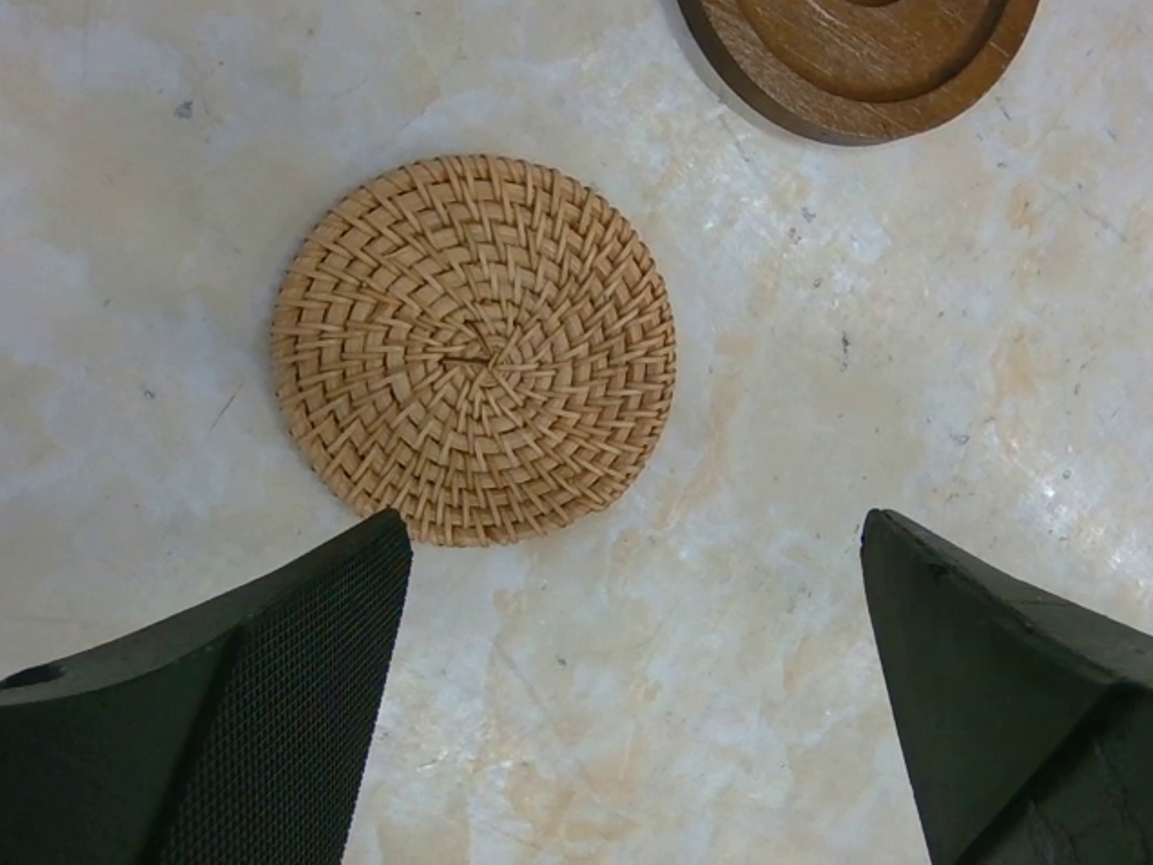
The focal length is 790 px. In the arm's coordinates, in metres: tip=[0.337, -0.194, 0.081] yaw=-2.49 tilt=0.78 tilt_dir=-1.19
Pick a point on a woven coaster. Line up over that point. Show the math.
Woven coaster: at (475, 329)
Where the gripper would land: (578, 477)
Error right in the image ≈ -0.026 m
Error up in the image ≈ 0.039 m
Image right, in the arm's axes = (cos(yaw), sin(yaw)) = (cos(-2.49), sin(-2.49)) = (-0.795, -0.606)
Image up, in the arm's axes = (-sin(yaw), cos(yaw)) = (0.606, -0.795)
Move = error right × image right + error up × image up = -0.026 × (-0.795, -0.606) + 0.039 × (0.606, -0.795) = (0.044, -0.015) m
Goal = tip + move = (0.337, -0.194) + (0.044, -0.015) = (0.381, -0.209) m
Distance to move = √(0.044² + (-0.015)²) = 0.046 m
Lined up already (within 0.02 m)? 0.046 ≥ 0.02, so no
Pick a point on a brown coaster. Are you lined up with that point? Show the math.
Brown coaster: at (860, 68)
Where the gripper would land: (578, 477)
Error right in the image ≈ 0.076 m
Error up in the image ≈ 0.108 m
Image right, in the arm's axes = (cos(yaw), sin(yaw)) = (cos(-2.49), sin(-2.49)) = (-0.795, -0.606)
Image up, in the arm's axes = (-sin(yaw), cos(yaw)) = (0.606, -0.795)
Move = error right × image right + error up × image up = 0.076 × (-0.795, -0.606) + 0.108 × (0.606, -0.795) = (0.005, -0.132) m
Goal = tip + move = (0.337, -0.194) + (0.005, -0.132) = (0.342, -0.326) m
Distance to move = √(0.005² + (-0.132)²) = 0.132 m
Lined up (within 0.02 m)? 0.132 ≥ 0.02, so no
